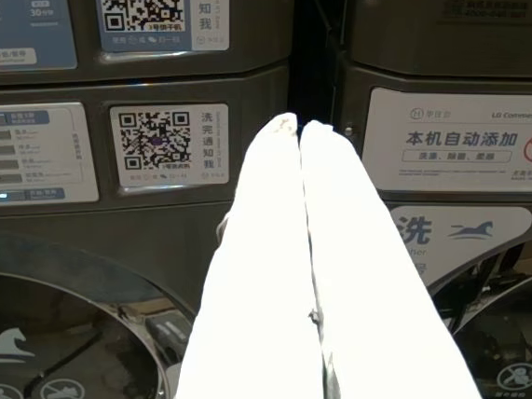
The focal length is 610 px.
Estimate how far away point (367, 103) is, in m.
0.549
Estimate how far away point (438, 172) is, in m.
0.578
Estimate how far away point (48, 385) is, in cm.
76.3
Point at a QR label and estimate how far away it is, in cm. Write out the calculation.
Location: (170, 138)
Opposite edges: (115, 148), (228, 145)
Size in the image = √((228 - 115)² + (148 - 145)²) = 113 px
Actual size ≈ 10.1 cm
Distance from the camera = focal length × actual size / size in the image = 610 × 10.1 / 113 = 54.5 cm
